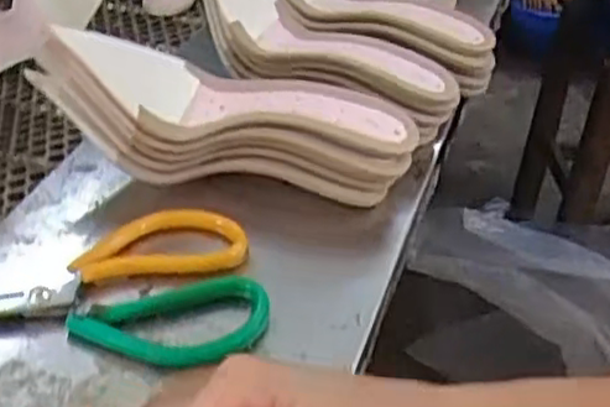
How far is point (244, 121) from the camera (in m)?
0.49
